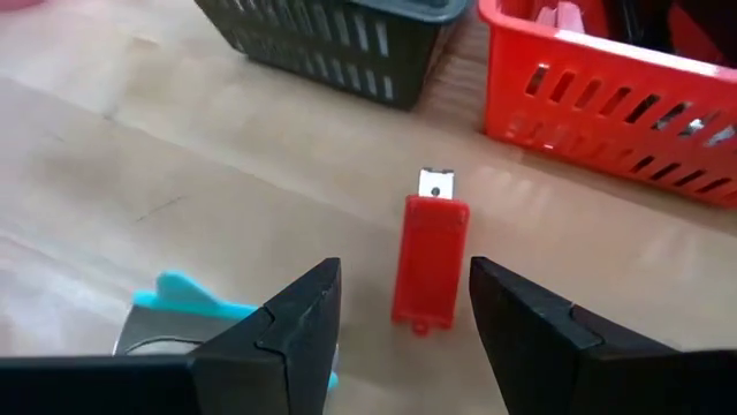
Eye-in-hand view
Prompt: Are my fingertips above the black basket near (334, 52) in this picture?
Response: No.

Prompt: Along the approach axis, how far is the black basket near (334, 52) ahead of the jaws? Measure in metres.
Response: 0.046 m.

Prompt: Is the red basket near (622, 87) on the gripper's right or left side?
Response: Right.

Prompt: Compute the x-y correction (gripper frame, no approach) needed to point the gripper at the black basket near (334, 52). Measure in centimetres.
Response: Left 2.5 cm / up 6.1 cm.

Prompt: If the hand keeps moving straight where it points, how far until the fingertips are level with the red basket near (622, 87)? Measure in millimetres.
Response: 5 mm.

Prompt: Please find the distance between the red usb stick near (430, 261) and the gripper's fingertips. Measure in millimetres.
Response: 12 mm.

